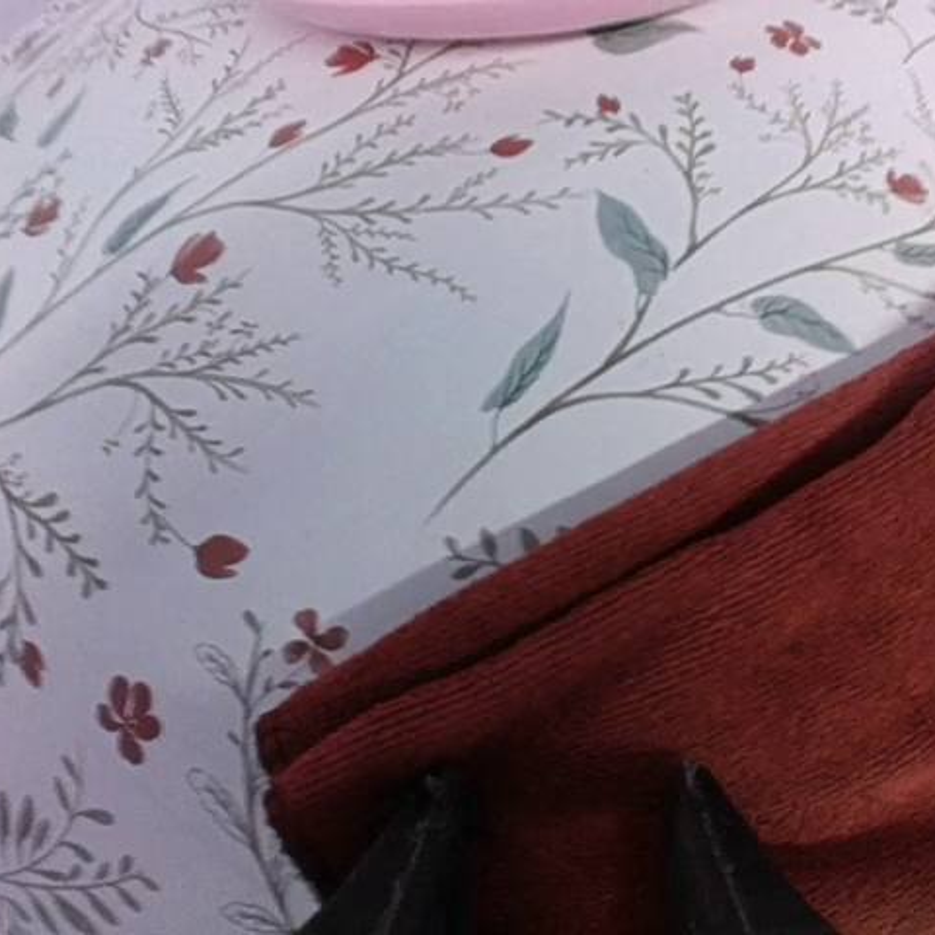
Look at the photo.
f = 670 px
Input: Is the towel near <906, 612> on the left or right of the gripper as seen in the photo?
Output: I'm going with right.
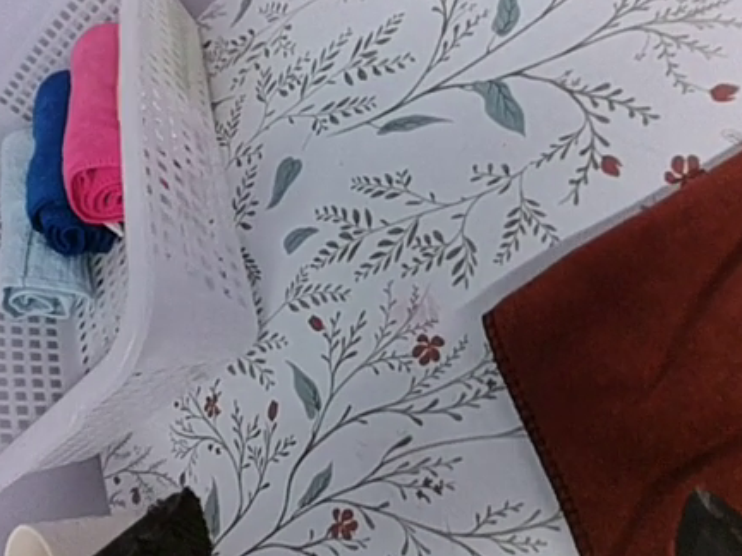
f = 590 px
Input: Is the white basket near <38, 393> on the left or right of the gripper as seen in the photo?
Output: I'm going with left.
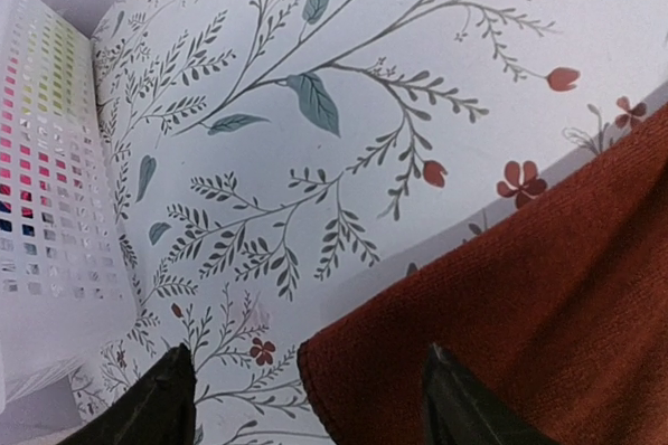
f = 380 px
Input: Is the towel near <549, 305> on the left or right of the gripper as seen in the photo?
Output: I'm going with right.
